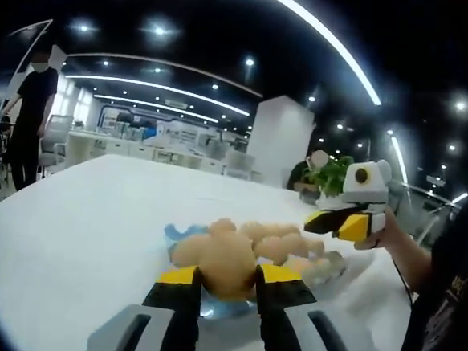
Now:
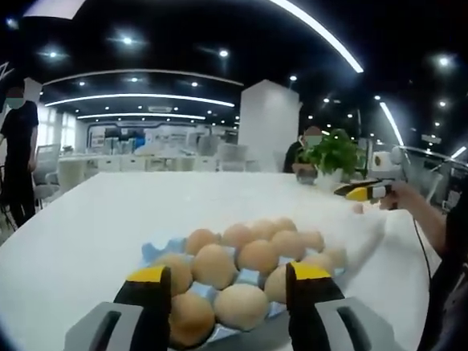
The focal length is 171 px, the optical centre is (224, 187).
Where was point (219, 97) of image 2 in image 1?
[236, 104]
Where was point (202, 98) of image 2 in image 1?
[220, 101]
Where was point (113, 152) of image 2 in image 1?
[123, 136]
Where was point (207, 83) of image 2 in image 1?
[227, 88]
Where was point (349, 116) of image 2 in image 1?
[359, 145]
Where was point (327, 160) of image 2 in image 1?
[332, 184]
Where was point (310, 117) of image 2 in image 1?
[321, 140]
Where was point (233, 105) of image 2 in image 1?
[248, 114]
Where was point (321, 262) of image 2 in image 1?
[324, 262]
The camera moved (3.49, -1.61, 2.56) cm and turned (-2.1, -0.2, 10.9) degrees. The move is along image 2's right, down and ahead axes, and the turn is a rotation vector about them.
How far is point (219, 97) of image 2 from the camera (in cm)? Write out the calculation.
In image 1: (236, 104)
Lens distortion: too large to triangulate
Estimated depth ≈ 457.4 cm
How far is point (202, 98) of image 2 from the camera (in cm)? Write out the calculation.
In image 1: (220, 101)
Lens distortion: too large to triangulate
Estimated depth ≈ 451.9 cm
